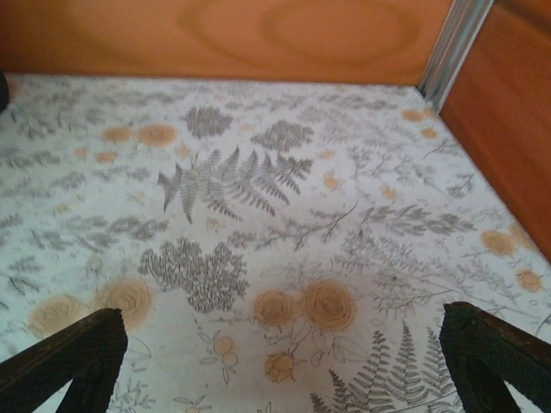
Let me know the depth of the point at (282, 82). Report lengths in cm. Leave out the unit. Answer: 46.5
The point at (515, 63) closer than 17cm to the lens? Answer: no
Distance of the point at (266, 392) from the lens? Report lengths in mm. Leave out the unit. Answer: 202
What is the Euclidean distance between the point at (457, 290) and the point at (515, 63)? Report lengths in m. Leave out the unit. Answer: 0.297
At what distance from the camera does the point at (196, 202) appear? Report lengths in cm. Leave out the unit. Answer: 30.0
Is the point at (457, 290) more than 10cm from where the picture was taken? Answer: yes
